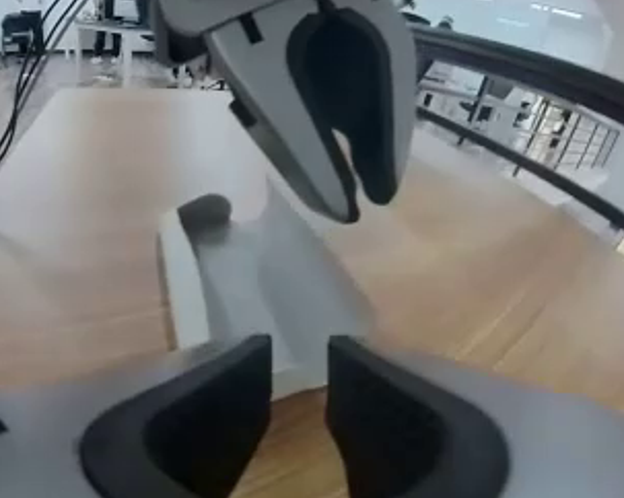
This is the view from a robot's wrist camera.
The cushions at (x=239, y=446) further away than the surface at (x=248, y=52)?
not in this picture
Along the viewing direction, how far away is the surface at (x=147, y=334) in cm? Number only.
17.1
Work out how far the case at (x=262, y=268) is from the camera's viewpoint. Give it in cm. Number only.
23.9
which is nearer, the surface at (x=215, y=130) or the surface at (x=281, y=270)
surface at (x=281, y=270)
